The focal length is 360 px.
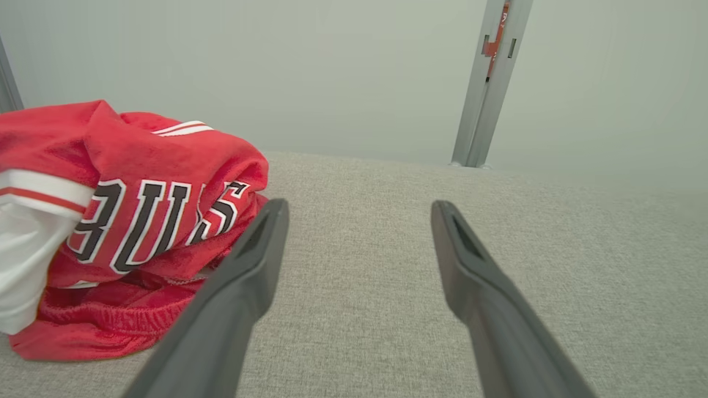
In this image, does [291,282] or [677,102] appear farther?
[677,102]

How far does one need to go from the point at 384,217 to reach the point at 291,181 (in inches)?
4.60

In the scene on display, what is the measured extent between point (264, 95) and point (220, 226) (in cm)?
55.8

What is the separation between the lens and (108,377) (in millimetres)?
197

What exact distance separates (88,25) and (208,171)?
69.1 centimetres

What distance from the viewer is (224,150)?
24.2 cm

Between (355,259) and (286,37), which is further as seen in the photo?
(286,37)

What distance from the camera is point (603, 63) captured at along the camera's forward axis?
0.66 metres

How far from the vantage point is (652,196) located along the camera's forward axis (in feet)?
1.44

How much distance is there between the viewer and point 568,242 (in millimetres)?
325

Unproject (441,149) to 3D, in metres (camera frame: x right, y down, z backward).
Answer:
(0.188, -0.107, -0.766)

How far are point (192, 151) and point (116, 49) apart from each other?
65.8cm

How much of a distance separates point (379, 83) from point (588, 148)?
46.1 cm

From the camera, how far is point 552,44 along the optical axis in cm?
65.1

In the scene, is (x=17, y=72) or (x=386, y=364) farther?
(x=17, y=72)

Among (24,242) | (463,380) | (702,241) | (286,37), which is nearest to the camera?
(24,242)

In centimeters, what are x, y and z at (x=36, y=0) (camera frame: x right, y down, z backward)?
(-60.9, -38.1, -63.9)

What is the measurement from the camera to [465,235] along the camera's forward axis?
91mm

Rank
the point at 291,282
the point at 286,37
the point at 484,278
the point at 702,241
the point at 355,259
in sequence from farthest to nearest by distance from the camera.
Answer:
the point at 286,37
the point at 702,241
the point at 355,259
the point at 291,282
the point at 484,278

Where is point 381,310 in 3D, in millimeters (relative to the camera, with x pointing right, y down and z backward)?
(19, 76, -247)

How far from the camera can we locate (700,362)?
22.8 cm

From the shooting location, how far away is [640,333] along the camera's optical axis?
0.801 ft

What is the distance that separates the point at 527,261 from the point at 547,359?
262mm
